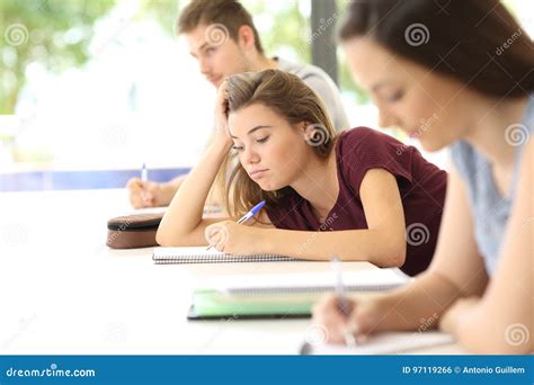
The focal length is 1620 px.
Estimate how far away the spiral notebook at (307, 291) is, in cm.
282.6
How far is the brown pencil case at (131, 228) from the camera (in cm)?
353.7
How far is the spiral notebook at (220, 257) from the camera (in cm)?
330.9
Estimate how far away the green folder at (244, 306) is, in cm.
283.0
